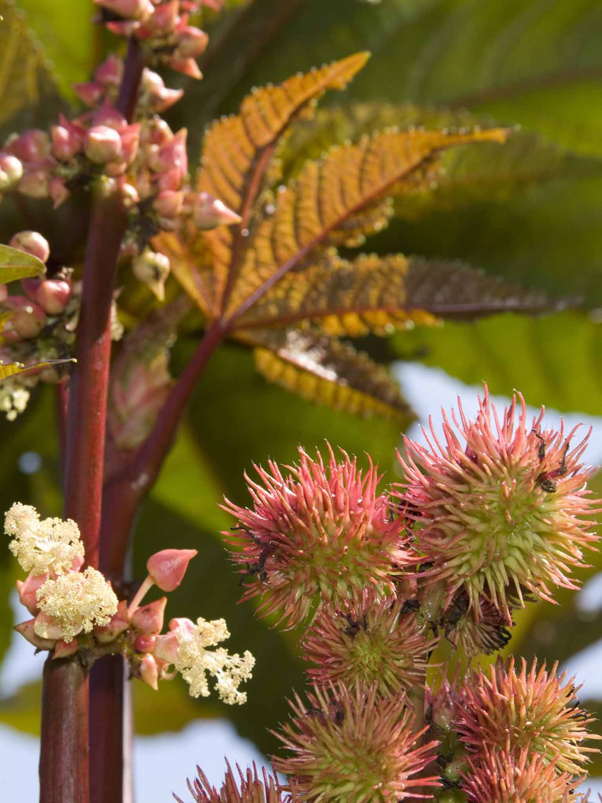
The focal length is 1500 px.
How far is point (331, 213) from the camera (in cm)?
35.0
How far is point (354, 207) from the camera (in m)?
0.350
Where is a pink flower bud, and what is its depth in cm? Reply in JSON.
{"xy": [169, 567], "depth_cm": 25.9}
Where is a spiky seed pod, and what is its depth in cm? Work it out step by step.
Location: (315, 537)
Edges: (235, 561), (399, 518)
Size in pixels = √((399 − 235)² + (561 − 518)²) = 170 px
Actual size ≈ 2.8 cm
Distance = focal length × actual size / size in pixels = 1500 × 2.8 / 170 = 24.7 cm
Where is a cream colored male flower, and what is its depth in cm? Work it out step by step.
Location: (204, 658)
Edges: (169, 630), (245, 694)
Size in pixels = √((245 − 169)² + (694 − 630)²) = 99 px
Actual size ≈ 1.7 cm
Distance = focal length × actual size / size in pixels = 1500 × 1.7 / 99 = 25.8 cm
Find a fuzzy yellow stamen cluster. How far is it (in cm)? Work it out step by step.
Location: (76, 602)
Edges: (36, 622), (113, 591)
Size in pixels = √((113 − 36)² + (622 − 591)²) = 83 px
Actual size ≈ 1.4 cm
Distance = focal length × actual size / size in pixels = 1500 × 1.4 / 83 = 25.3 cm
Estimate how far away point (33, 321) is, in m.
0.280
